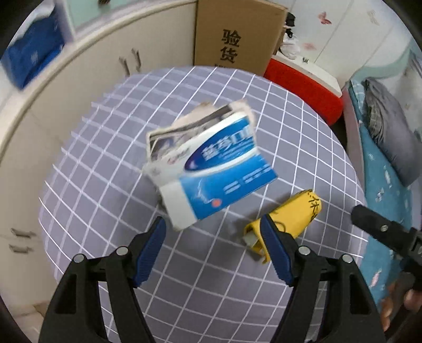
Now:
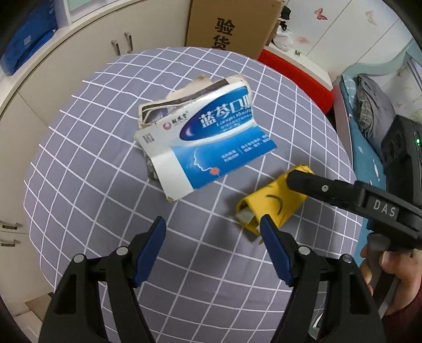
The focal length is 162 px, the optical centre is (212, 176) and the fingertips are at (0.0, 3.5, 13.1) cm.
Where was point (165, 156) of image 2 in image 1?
[172, 186]
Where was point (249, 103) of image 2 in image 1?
[251, 132]
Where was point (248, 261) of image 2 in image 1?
[249, 280]
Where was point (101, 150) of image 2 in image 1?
[113, 176]
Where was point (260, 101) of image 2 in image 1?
[265, 123]
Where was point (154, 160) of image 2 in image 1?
[162, 189]
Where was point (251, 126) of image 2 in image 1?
[253, 155]
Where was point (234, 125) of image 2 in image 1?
[236, 155]
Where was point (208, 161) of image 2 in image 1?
[211, 193]
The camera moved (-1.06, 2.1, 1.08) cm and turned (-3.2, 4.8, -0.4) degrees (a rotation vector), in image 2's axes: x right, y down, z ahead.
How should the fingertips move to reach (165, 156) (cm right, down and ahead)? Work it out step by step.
In image 1: (172, 186)
Lens distortion: small
With the camera's turn undone = (172, 186) rotated by (3.2, -4.8, 0.4) degrees = (157, 177)
Shift in y = 177 - 156 = 21 px
Pixels from centre = 177 - 176 = 1 px
Depth = (focal length * move down - pixels from centre * move ahead) / shift = (162 * 2.1 - 1 * 1.08) / 21 = (340.2 - 1.08) / 21 = 339.12 / 21 = 16.1 cm
Right of the camera ≈ -4.8 cm
Down from the camera ≈ -2.1 cm
From the fingertips = (right, down, depth) - fingertips = (-4.8, -2.1, 16.1) - (0.0, 3.5, 13.1) = (-4.8, -5.6, 3.0) cm
Is that point where the fingertips would close? no
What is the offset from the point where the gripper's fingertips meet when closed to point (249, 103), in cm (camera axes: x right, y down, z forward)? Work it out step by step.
In image 1: (251, 132)
Lens distortion: too large to triangulate
Estimated depth ≈ 14.9 cm
Right of the camera ≈ 3.8 cm
Down from the camera ≈ -7.4 cm
From the fingertips = (right, down, depth) - fingertips = (3.8, -7.4, 14.9) - (0.0, 3.5, 13.1) = (3.8, -10.9, 1.8) cm
Is that point where the fingertips would close? no
